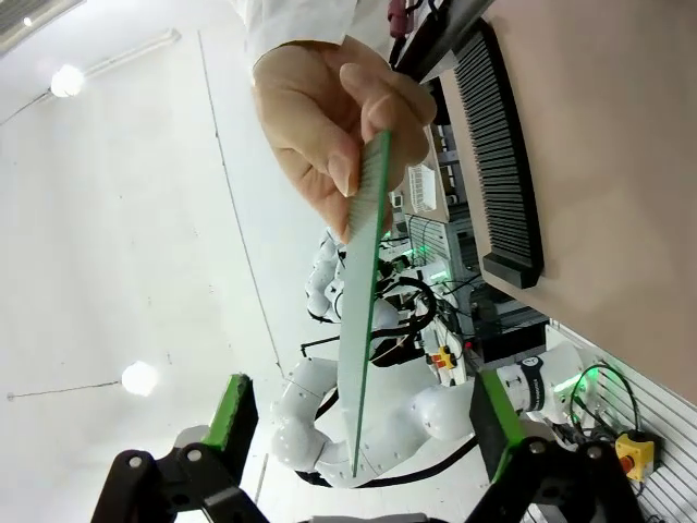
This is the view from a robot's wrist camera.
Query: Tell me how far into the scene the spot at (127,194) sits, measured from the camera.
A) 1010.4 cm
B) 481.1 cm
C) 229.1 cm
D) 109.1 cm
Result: B
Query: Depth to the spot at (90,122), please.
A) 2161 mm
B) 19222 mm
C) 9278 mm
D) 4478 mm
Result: D
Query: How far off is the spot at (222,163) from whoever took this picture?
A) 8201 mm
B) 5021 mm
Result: B
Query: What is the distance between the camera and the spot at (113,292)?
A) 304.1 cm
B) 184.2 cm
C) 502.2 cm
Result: C
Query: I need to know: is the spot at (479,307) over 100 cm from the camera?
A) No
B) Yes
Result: B
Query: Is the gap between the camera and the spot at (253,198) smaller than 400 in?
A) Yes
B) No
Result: A
